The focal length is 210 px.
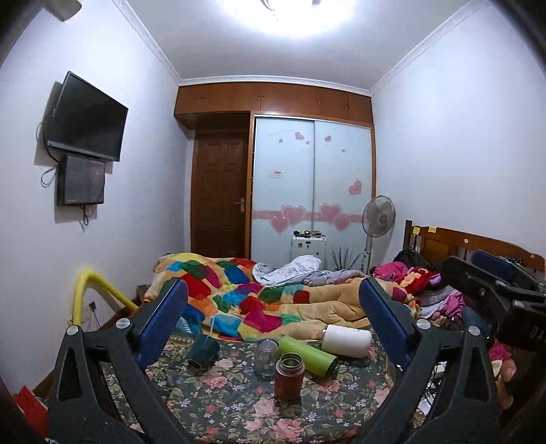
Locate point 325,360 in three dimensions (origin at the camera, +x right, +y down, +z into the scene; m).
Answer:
(0.123, 0.335, 0.409)

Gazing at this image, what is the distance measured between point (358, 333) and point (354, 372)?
0.112 metres

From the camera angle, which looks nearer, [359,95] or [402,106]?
[402,106]

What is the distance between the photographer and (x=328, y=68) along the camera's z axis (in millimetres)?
1892

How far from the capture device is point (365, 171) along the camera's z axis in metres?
2.398

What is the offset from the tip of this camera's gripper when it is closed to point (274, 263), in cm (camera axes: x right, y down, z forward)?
(1.2, 47.9, 232.0)

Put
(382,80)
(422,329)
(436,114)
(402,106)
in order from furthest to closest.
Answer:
(382,80) > (402,106) > (436,114) > (422,329)

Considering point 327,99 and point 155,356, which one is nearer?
point 155,356

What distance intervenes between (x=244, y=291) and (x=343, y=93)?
2598 mm

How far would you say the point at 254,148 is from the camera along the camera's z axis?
92.72 inches

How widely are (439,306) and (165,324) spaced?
1420 millimetres

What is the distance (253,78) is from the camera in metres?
2.177

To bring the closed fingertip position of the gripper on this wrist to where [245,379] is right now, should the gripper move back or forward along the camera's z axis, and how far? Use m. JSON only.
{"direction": "forward", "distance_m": 0.273}

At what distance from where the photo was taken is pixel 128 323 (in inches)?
2.76

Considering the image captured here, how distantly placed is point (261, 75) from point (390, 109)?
63.20 inches

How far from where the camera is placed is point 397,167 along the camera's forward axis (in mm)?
1890

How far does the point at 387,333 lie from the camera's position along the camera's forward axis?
0.081m

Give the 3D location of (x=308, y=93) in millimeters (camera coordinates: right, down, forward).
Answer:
(435, -1582, 2263)

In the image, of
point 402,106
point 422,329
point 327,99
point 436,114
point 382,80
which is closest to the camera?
point 422,329

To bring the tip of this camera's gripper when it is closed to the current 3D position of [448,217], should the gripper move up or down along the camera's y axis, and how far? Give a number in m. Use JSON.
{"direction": "up", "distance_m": 0.056}

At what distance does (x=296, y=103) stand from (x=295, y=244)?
1.667 m

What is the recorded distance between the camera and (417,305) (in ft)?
2.876

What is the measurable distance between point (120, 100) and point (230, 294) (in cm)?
168.7

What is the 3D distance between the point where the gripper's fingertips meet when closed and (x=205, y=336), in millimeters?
477

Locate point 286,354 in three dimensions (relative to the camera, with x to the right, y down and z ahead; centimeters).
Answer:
(2.6, 27.5, 36.5)

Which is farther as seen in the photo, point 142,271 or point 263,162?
point 263,162

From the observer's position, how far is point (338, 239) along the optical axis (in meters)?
2.435
